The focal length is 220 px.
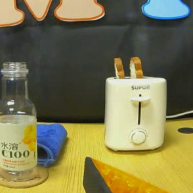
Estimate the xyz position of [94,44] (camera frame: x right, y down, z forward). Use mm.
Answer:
(-3, -170, 599)

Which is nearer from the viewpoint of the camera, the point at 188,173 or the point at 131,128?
the point at 188,173

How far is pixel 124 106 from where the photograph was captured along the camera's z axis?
0.417 m

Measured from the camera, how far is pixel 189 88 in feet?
2.095

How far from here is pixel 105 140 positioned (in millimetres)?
462

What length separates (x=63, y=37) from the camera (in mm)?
590

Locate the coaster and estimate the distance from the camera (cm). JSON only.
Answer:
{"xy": [19, 176], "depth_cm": 29.0}

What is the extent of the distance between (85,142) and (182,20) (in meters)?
0.498

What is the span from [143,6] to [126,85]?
336 mm

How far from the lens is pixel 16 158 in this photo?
282mm

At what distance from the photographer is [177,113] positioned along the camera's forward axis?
0.669 m

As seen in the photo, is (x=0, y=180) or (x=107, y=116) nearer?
(x=0, y=180)

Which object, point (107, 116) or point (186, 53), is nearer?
point (107, 116)

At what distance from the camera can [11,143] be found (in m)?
0.276

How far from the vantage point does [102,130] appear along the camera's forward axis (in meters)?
0.608

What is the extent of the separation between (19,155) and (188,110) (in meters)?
0.571

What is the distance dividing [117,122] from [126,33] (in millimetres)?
317

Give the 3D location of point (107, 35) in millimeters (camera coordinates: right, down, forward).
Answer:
(39, -199, 594)
